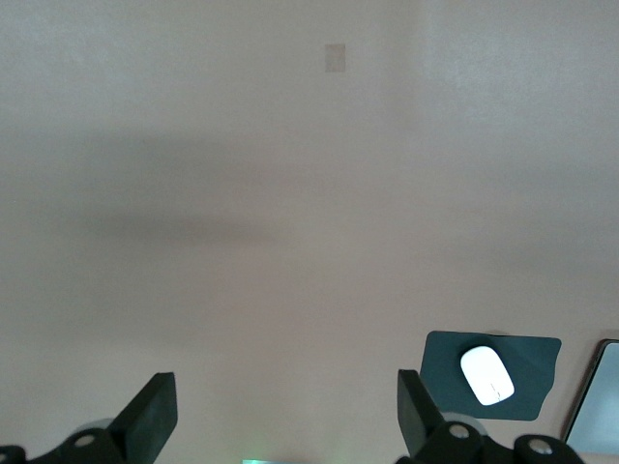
### Please check if the white mouse at (485, 371)'s width goes beyond 4 centimeters. Yes or no?
yes

### What's the depth of the white mouse at (485, 371) in this frame?
54.9 centimeters

